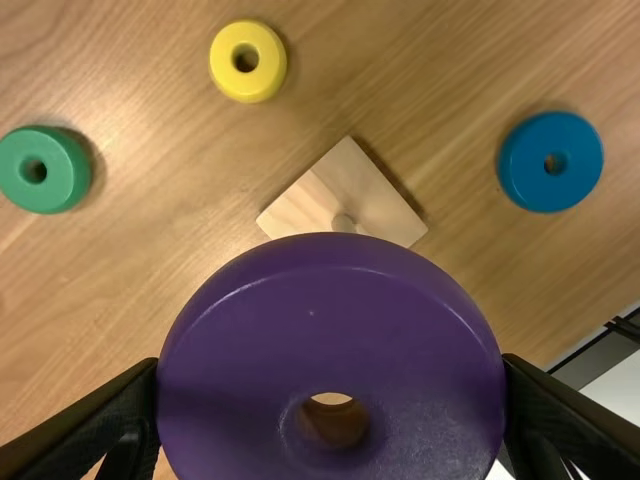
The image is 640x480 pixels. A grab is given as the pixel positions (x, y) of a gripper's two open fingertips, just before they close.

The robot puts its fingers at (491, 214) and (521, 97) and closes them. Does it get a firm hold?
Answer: No

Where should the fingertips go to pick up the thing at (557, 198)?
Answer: [[530, 224], [552, 98]]

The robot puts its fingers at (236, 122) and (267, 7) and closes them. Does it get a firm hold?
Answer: Yes

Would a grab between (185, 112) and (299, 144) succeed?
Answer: No

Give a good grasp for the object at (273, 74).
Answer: [[210, 102], [293, 29]]

